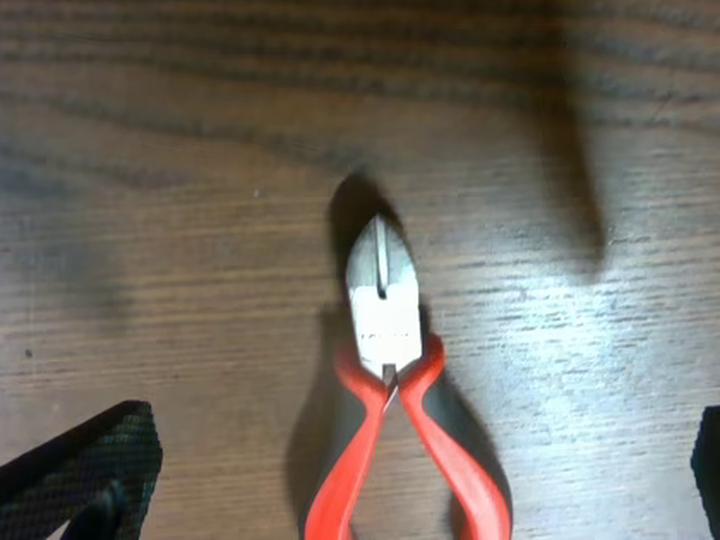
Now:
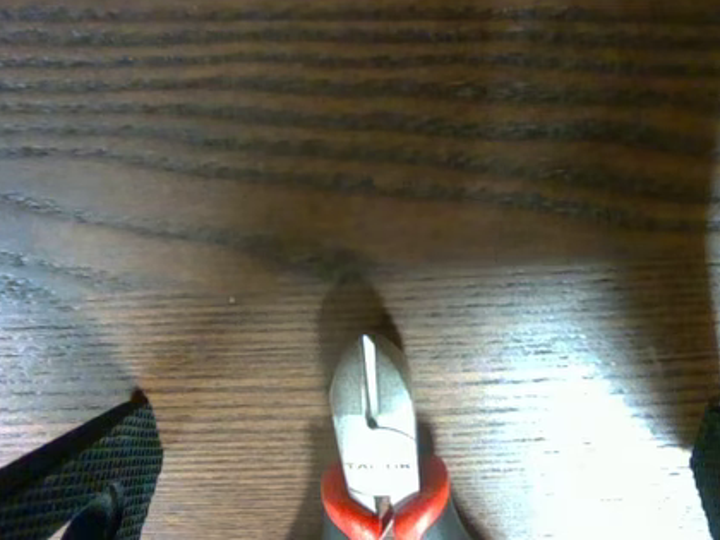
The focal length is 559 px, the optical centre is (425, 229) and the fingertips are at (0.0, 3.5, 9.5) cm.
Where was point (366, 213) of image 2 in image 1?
[376, 112]
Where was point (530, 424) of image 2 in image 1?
[510, 303]
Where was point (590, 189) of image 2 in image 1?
[560, 89]
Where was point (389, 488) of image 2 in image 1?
[394, 355]
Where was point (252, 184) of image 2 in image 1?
[279, 86]
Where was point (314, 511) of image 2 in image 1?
[322, 394]
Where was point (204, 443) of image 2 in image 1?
[227, 332]
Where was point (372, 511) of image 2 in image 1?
[380, 379]
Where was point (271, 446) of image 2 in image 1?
[286, 333]
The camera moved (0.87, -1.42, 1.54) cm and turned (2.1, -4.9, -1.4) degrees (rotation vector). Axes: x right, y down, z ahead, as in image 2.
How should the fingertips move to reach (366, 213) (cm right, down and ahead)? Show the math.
Same point in image 1: (376, 112)
Lens distortion: small
With the camera's turn undone = (376, 112) rotated by (-2.1, 4.9, 1.4) degrees = (427, 133)
Disparity in y = 133 − 213 = -80 px
Pixels from centre = 133 − 229 = -96 px
Depth = (focal length × move down − pixels from centre × move ahead) / disparity = (559 × (-1.42) − (-96) × 1.54) / (-80) = (-793.78 − (-147.84)) / (-80) = -645.94 / (-80) = 8.1 cm
Right of the camera = (x − centre x) × depth / focal length = (366 − 425) × 8.1 / 559 = -0.9 cm
Down from the camera = (y − centre y) × depth / focal length = (213 − 229) × 8.1 / 559 = -0.2 cm
From the fingertips = (right, down, depth) − fingertips = (-0.9, -0.2, 8.1) − (0.0, 3.5, 9.5) = (-0.9, -3.7, -1.4) cm
If I closed now, would that point be between the fingertips? no
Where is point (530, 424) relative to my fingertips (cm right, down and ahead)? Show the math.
Same point in image 1: (510, 303)
Lens distortion: small
With the camera's turn undone = (510, 303) rotated by (-2.1, 4.9, 1.4) degrees = (558, 328)
Disparity in y = 328 − 424 = -96 px
Pixels from centre = 328 − 229 = 99 px
Depth = (focal length × move down − pixels from centre × move ahead) / disparity = (559 × (-1.42) − 99 × 1.54) / (-96) = (-793.78 − 152.46) / (-96) = -946.24 / (-96) = 9.9 cm
Right of the camera = (x − centre x) × depth / focal length = (530 − 425) × 9.9 / 559 = 1.9 cm
Down from the camera = (y − centre y) × depth / focal length = (424 − 229) × 9.9 / 559 = 3.5 cm
From the fingertips = (right, down, depth) − fingertips = (1.9, 3.5, 9.9) − (0.0, 3.5, 9.5) = (1.9, 0.0, 0.4) cm
If I closed now, would that point be between the fingertips? yes
